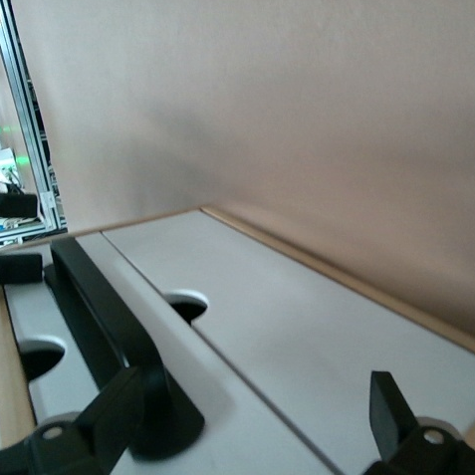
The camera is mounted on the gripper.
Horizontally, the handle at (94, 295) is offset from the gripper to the left.
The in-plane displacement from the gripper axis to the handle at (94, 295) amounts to 0.098 meters left and 0.020 meters up.
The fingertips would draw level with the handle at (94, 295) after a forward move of 0.058 meters.
